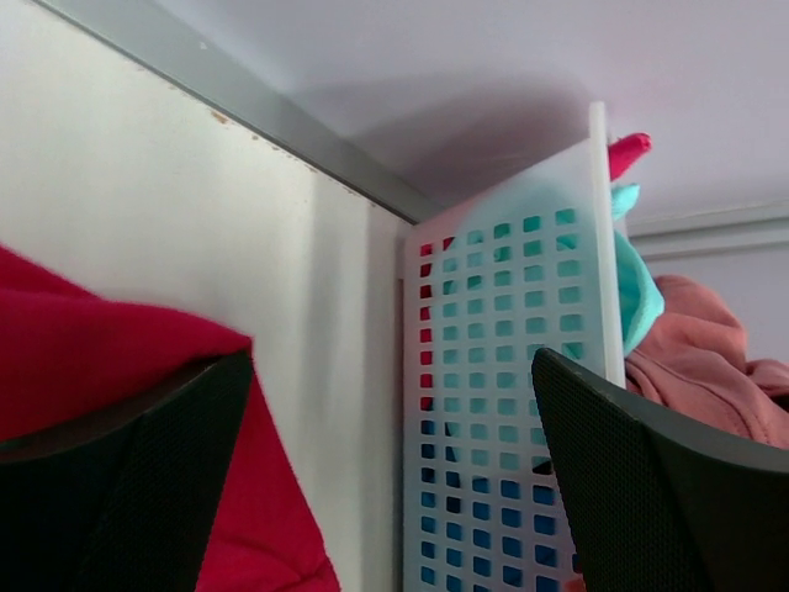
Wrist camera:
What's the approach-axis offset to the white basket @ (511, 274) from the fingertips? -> ~2.0 in
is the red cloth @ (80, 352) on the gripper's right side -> no
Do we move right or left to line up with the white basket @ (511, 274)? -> right
